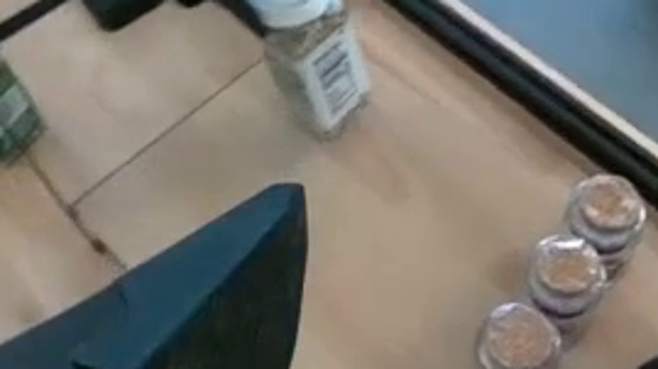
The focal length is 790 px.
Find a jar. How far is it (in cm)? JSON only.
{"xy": [314, 57], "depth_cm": 42.3}
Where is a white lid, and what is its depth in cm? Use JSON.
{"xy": [282, 18], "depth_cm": 40.1}
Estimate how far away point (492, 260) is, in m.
0.440
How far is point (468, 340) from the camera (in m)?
0.411
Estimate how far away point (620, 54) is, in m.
1.648
